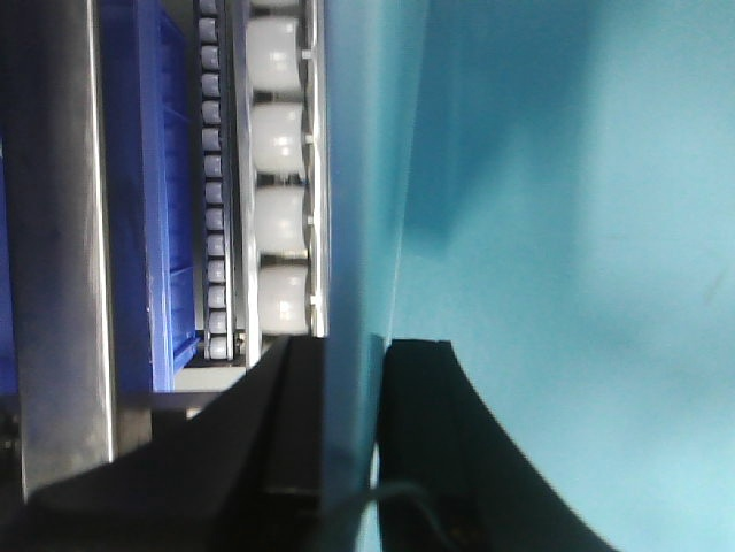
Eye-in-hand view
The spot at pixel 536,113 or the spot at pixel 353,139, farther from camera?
the spot at pixel 536,113
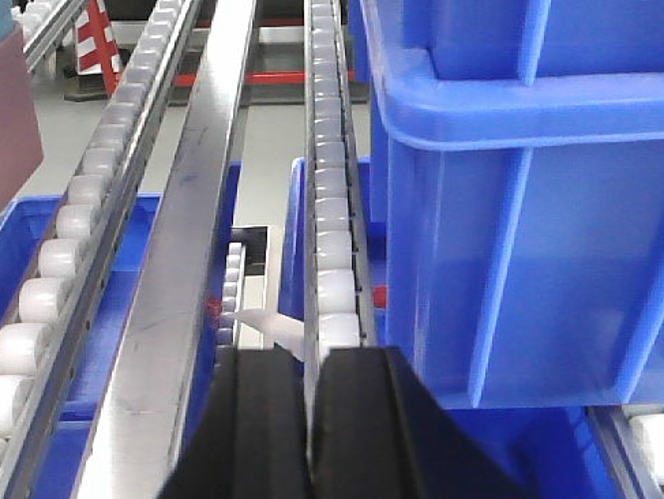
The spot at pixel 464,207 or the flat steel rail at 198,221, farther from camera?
the flat steel rail at 198,221
